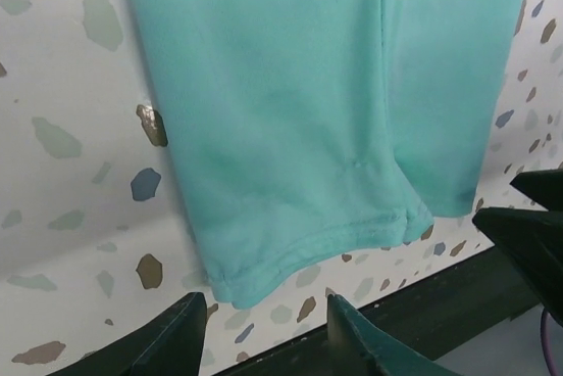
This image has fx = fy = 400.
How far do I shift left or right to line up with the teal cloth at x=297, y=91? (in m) right 0.014
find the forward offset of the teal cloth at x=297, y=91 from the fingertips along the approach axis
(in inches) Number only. 3.7
